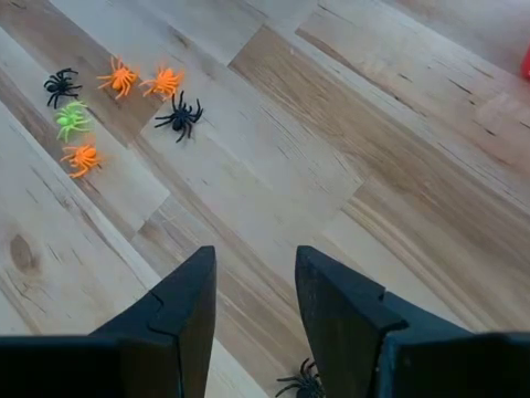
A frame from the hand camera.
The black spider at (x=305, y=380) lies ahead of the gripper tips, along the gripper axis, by 5.4cm.
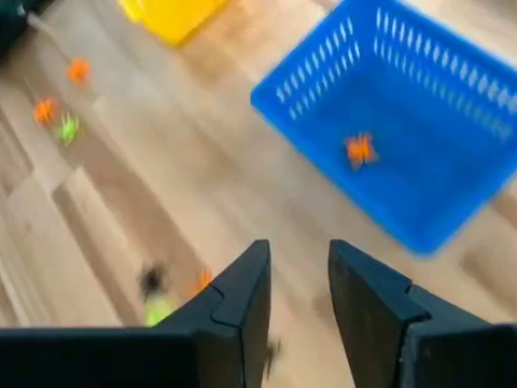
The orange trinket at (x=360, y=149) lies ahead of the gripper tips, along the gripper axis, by 16.1cm.
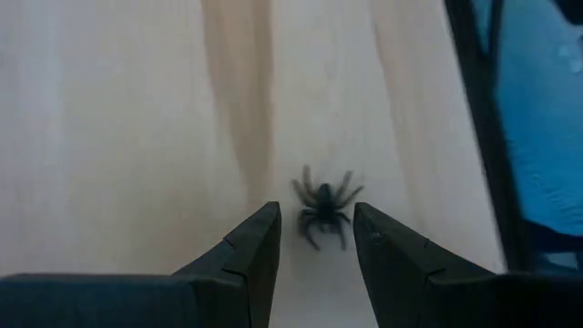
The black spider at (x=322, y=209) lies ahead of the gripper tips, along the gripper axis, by 1.4cm.
